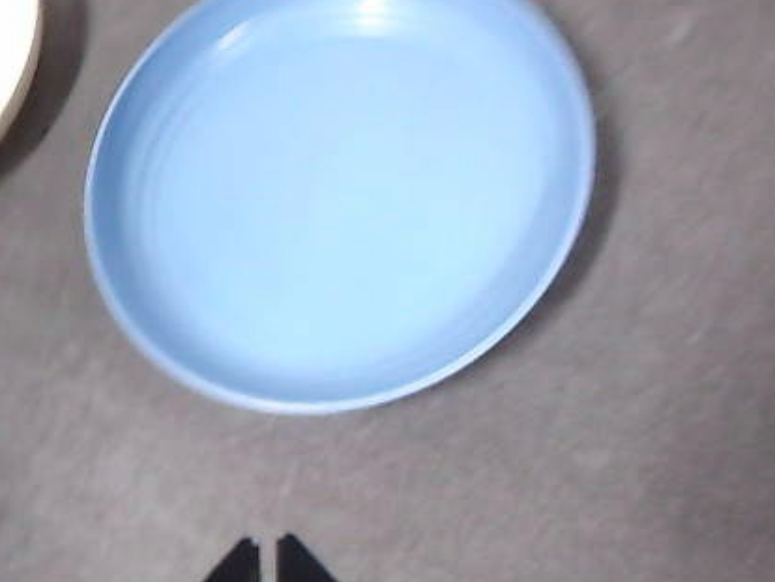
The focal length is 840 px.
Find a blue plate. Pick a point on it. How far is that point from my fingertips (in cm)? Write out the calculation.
Where the fingertips would meet: pixel (270, 565), depth ≈ 12.3 cm
Blue plate: pixel (343, 169), depth ≈ 35.2 cm
Ahead = object depth - fingertip depth = 35.2 - 12.3 = 22.9 cm
Right of the fingertips ≈ 3.2 cm
Down from the fingertips ≈ -11.0 cm
Total distance = sqrt(ahead^2 + right^2 + down^2) = sqrt(22.9^2 + 3.2^2 + (-11.0)^2) = 25.6 cm
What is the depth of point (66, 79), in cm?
41.1
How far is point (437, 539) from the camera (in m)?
0.305
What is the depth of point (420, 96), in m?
0.351
